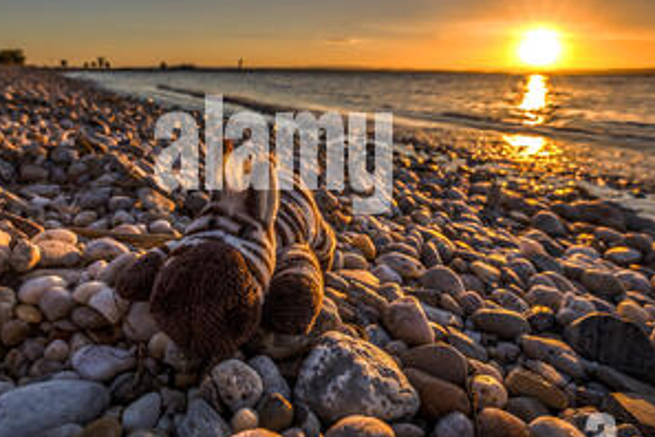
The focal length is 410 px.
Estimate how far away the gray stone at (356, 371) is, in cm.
30.0
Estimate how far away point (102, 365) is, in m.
0.315
